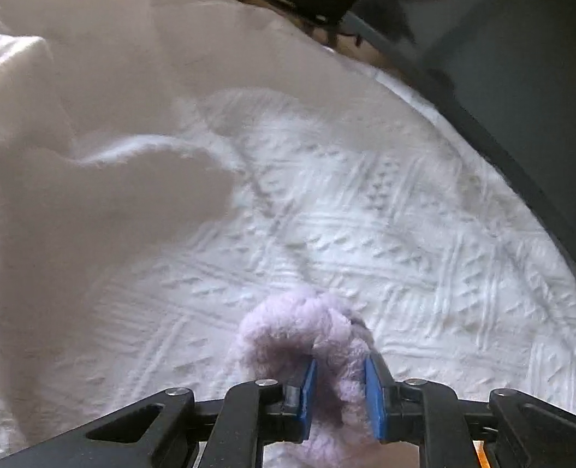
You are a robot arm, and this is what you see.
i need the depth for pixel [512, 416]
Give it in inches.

2.8 inches.

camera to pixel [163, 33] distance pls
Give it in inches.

13.2 inches.

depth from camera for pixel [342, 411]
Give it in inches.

5.1 inches.

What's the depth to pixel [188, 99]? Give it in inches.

12.5 inches.

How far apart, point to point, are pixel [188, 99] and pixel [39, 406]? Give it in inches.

10.0 inches.

